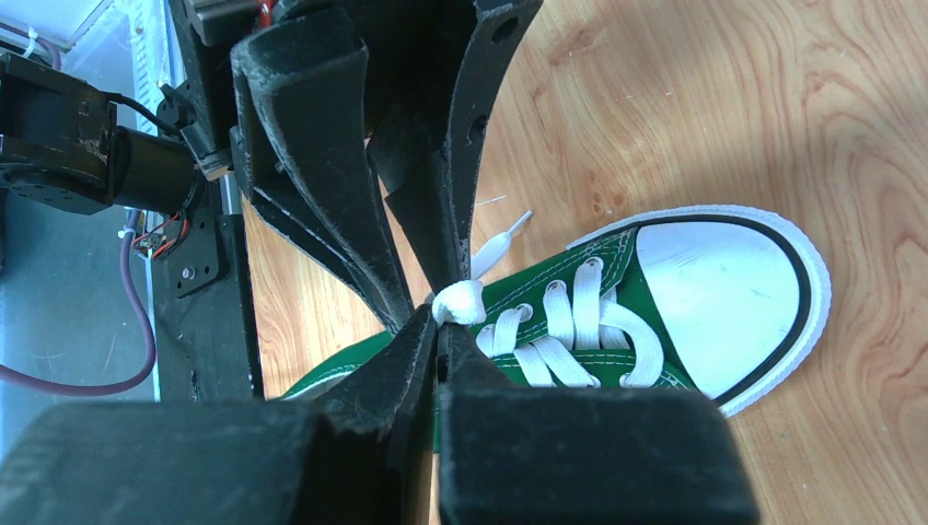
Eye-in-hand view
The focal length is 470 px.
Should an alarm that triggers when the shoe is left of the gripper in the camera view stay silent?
yes
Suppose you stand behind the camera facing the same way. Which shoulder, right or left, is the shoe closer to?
right
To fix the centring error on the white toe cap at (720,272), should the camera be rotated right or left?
right
